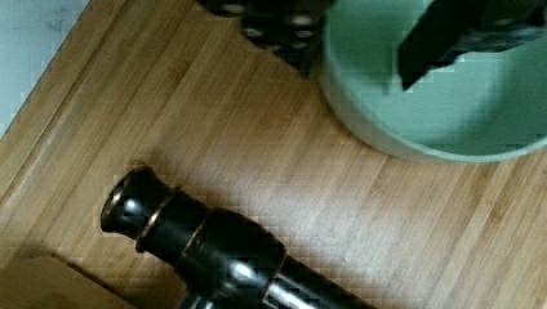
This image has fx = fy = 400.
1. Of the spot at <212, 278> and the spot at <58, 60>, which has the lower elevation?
The spot at <58, 60>
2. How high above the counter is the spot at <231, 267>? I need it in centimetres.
Around 7.6 cm
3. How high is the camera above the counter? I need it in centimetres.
Around 19.9 cm
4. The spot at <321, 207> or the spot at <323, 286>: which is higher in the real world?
The spot at <323, 286>
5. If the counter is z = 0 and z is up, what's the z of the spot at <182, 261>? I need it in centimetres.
Around 7.4 cm
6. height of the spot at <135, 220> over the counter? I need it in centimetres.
Around 7.4 cm
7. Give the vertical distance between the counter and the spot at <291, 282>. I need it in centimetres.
Around 7.2 cm
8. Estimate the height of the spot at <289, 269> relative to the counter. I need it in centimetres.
Around 7.1 cm
